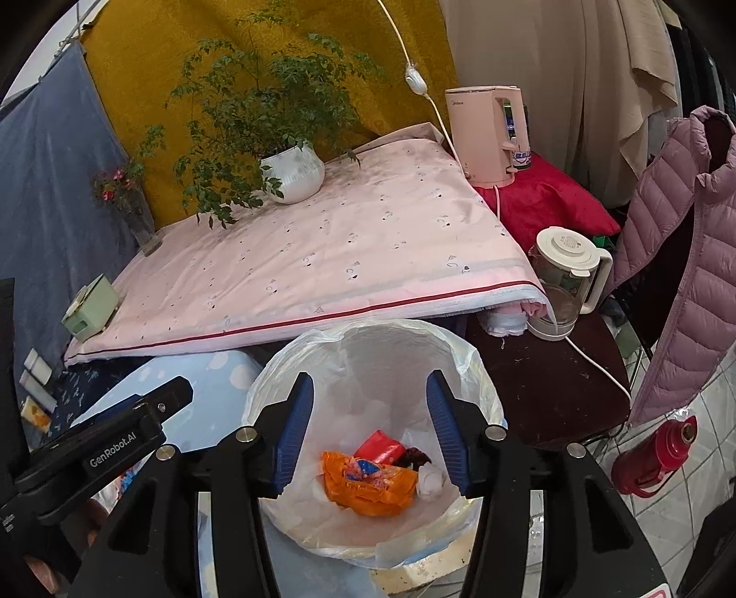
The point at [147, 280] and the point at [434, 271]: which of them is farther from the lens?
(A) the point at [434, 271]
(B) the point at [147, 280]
(B)
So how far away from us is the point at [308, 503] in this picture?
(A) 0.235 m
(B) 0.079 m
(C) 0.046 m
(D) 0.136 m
(A)
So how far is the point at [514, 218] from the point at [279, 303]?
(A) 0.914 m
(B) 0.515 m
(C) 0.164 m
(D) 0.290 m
(B)
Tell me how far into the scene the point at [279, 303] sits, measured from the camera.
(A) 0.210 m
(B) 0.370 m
(B)
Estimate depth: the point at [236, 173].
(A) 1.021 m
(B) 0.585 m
(B)
